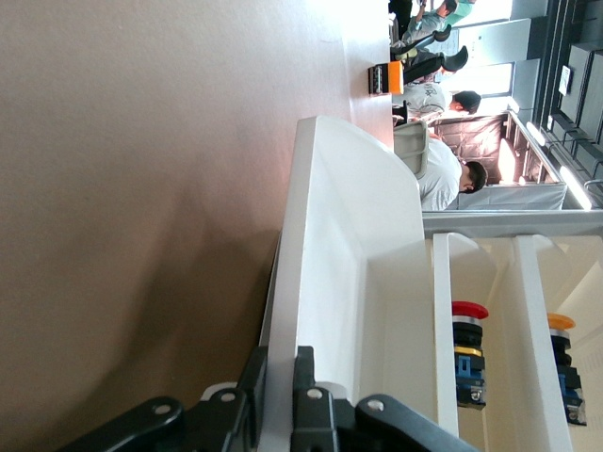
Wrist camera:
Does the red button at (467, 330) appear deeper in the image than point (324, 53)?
no
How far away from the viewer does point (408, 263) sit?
12 in
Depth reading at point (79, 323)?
6 in
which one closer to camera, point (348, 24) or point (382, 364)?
point (382, 364)
